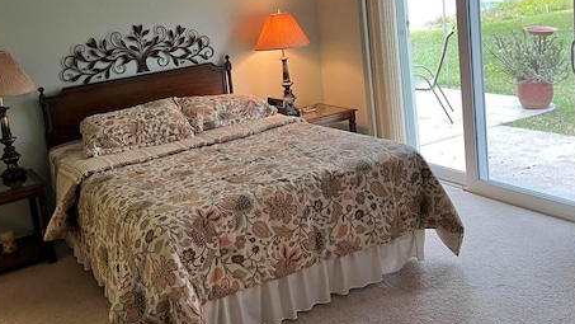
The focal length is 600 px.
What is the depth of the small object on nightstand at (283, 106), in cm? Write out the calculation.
Edges: (267, 98), (299, 116)
Real size ≈ 28.9 cm
Size in the image = √((299 - 267)² + (116 - 98)²) = 37 px
Distance from the camera = focal length × real size / size in the image = 600 × 28.9 / 37 = 468.6 cm
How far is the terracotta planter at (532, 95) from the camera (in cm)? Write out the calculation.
Edges: (517, 94), (553, 94)
Real size ≈ 22.7 cm
Size in the image = 553 - 517 = 36 px
Distance from the camera = focal length × real size / size in the image = 600 × 22.7 / 36 = 378.3 cm
